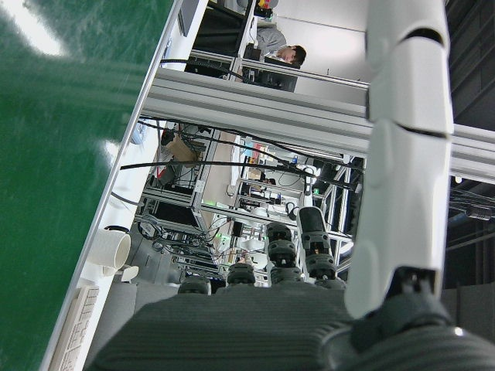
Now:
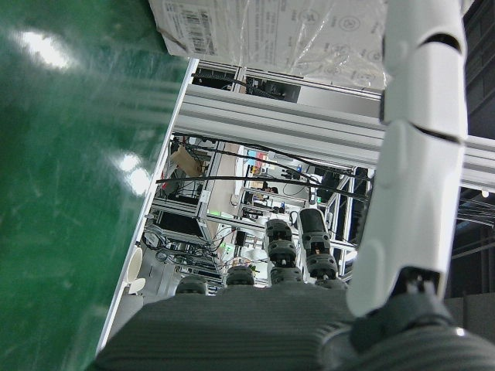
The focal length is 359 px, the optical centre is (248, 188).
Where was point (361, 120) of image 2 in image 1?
[339, 107]
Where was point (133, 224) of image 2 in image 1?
[95, 203]
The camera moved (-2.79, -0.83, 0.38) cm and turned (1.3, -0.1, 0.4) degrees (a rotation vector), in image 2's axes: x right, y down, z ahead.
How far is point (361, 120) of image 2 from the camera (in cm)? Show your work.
In image 1: (339, 107)
Lens distortion: small
Without the rotation = (339, 107) rotated by (-1.3, 0.1, -0.4) degrees = (339, 115)
Shift in x = 339 - 361 = -22 px
Pixels from centre = 339 - 248 = 91 px
Depth = (focal length × move right - pixels from centre × move ahead) / shift = (359 × (-2.79) - 91 × 0.38) / (-22) = (-1001.61 - 34.58) / (-22) = -1036.19 / (-22) = 47.1 cm
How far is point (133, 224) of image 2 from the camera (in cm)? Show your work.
In image 1: (95, 203)
Lens distortion: small
Without the rotation = (95, 203) rotated by (-1.3, 0.1, -0.4) degrees = (96, 212)
Shift in x = 96 - 133 = -37 px
Pixels from centre = 96 - 248 = -152 px
Depth = (focal length × move right - pixels from centre × move ahead) / shift = (359 × (-2.79) - (-152) × 0.38) / (-37) = (-1001.61 - (-57.76)) / (-37) = -943.85 / (-37) = 25.5 cm
